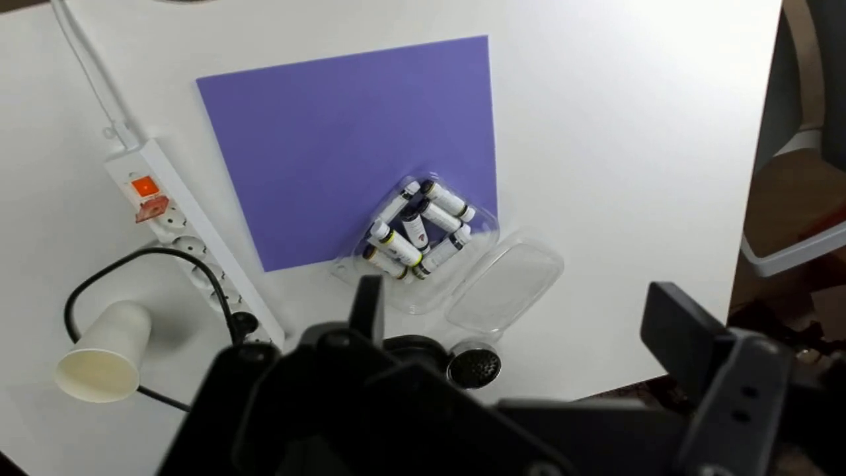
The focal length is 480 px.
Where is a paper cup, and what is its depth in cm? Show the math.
Position in the image: (109, 350)
Edges: (84, 332), (139, 379)
Apparent size = √((139 − 84)² + (379 − 332)²) = 72 px
Physical size ≈ 8.3 cm
Distance = focal length × physical size ÷ apparent size = 480 × 8.3 ÷ 72 = 55.3 cm
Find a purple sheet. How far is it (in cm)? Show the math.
Position in the image: (331, 132)
Edges: (230, 175), (493, 133)
Apparent size = √((493 − 230)² + (175 − 133)²) = 266 px
Physical size ≈ 32.4 cm
Distance = focal length × physical size ÷ apparent size = 480 × 32.4 ÷ 266 = 58.5 cm
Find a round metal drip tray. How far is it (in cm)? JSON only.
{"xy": [473, 366], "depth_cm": 78.9}
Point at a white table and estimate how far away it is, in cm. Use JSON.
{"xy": [628, 146], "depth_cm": 65.6}
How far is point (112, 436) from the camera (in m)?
0.761
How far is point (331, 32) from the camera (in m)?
0.520
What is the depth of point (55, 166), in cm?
53.9
